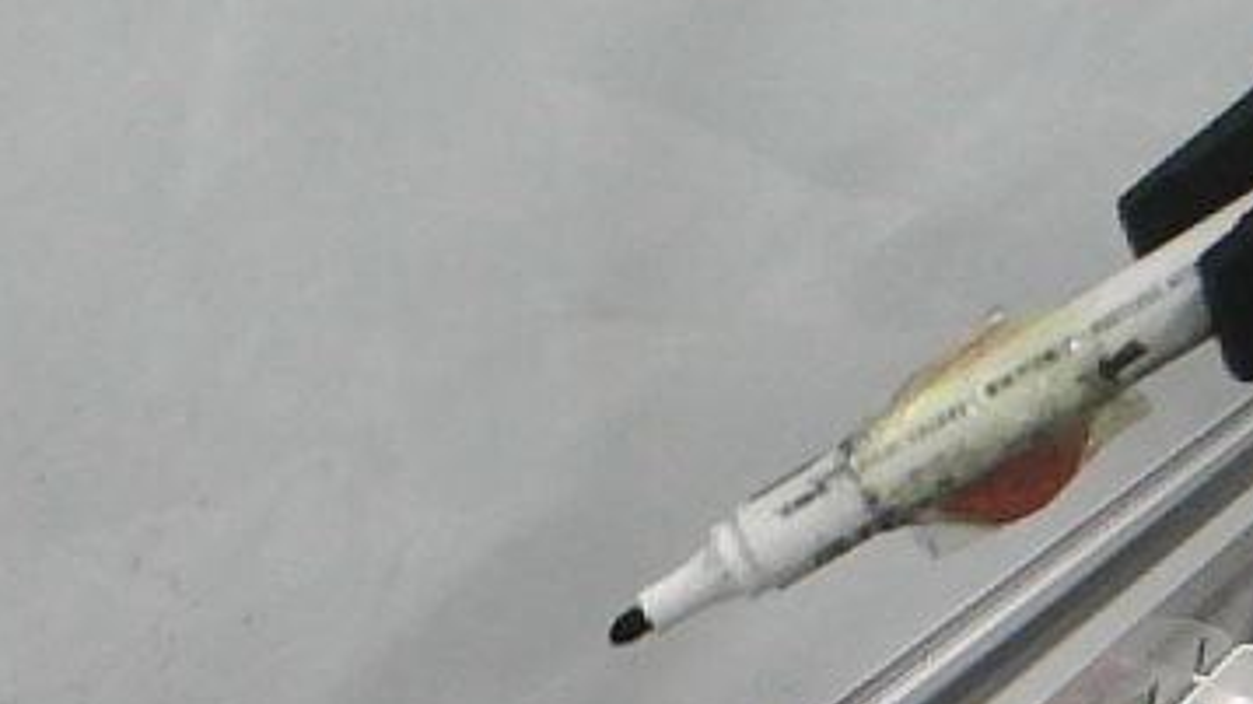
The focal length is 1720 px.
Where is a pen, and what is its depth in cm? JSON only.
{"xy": [1030, 380], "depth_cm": 24.6}
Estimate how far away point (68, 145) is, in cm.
24.4
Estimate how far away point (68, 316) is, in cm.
25.1
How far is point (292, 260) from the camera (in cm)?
27.8
